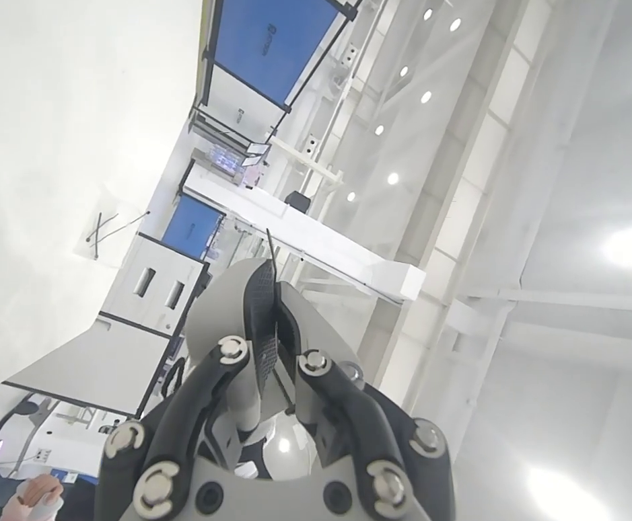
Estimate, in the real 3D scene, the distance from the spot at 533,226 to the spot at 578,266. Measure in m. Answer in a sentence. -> I'd say 0.60 m.
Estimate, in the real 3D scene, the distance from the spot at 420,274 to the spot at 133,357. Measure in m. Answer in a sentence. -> I'd say 3.15 m.
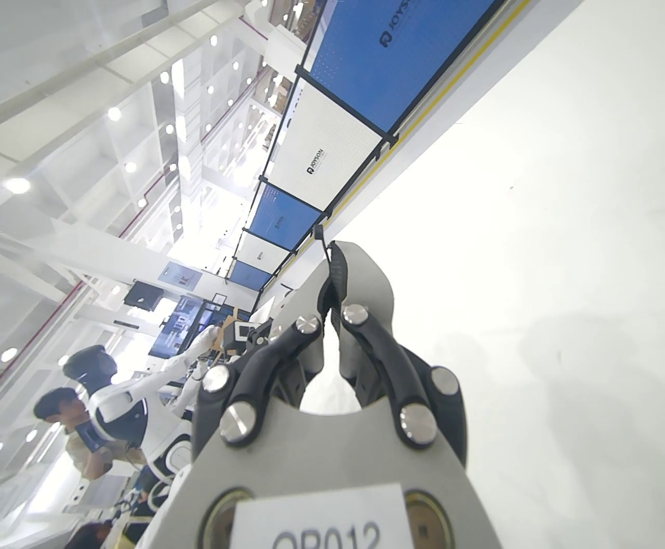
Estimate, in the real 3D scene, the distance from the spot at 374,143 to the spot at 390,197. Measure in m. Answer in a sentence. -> I'd say 2.17 m.
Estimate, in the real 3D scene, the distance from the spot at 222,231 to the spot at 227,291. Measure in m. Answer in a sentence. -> I'd say 2.39 m.
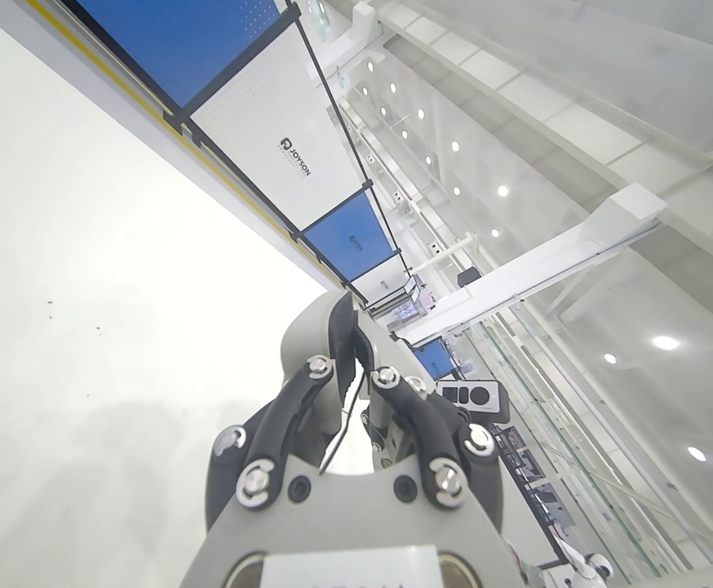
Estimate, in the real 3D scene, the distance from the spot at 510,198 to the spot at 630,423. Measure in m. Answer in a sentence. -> I'd say 3.90 m.
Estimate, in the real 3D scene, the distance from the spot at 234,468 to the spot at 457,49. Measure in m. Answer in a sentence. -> I'd say 5.45 m.
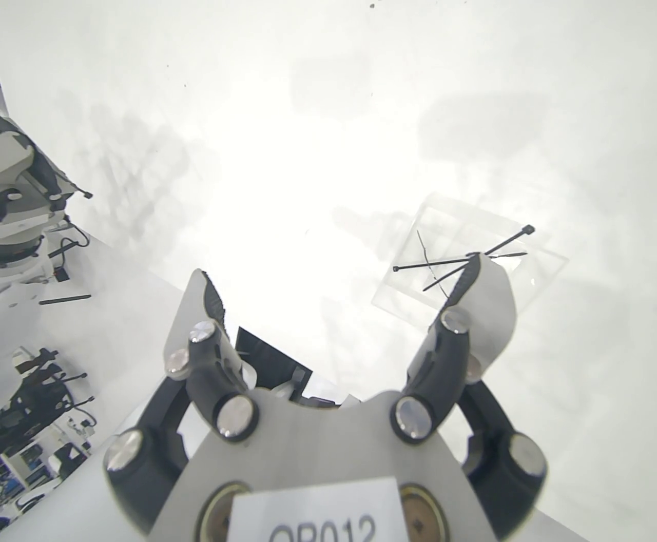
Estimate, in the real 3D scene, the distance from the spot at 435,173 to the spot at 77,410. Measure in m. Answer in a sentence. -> I'd say 5.90 m.
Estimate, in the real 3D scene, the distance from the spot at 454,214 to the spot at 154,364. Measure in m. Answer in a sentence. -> I'd say 2.93 m.
